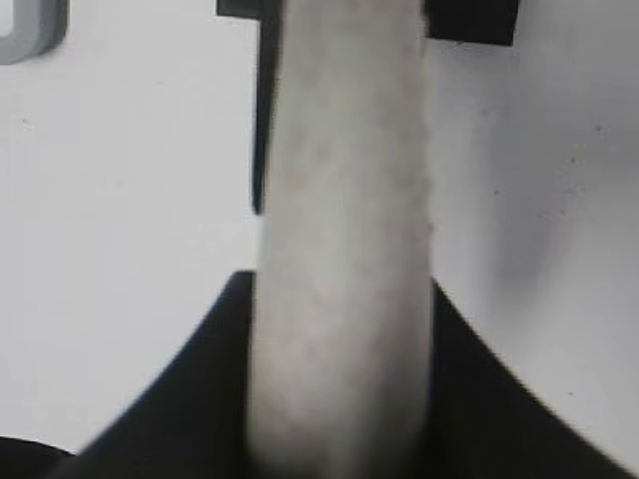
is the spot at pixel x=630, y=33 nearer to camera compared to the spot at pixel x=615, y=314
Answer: yes
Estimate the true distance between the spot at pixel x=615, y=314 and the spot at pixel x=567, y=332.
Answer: approx. 15 millimetres
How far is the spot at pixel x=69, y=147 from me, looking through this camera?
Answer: approx. 231 millimetres
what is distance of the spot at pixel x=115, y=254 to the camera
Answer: approx. 248 millimetres
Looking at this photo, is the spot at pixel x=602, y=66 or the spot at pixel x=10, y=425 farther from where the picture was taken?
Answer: the spot at pixel x=10, y=425
